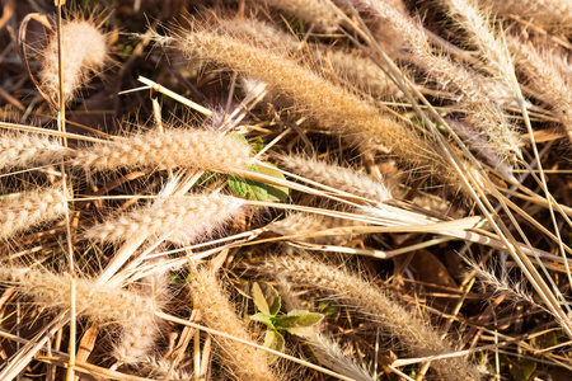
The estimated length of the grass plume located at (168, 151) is 71 mm.
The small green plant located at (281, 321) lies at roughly 289 mm from the camera.
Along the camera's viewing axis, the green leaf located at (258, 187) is 292 mm out.
